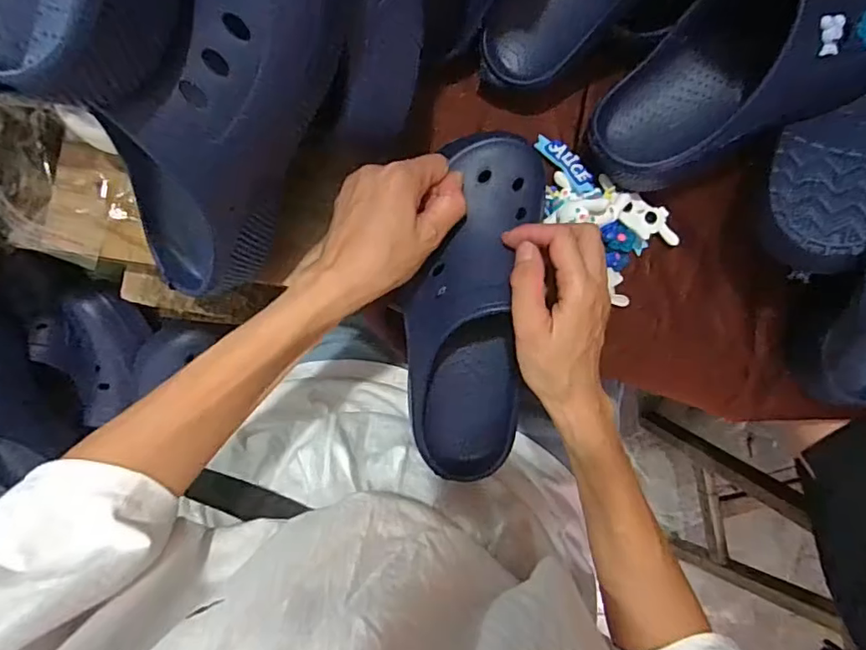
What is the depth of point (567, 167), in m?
0.447
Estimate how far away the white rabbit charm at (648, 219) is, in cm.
45.6
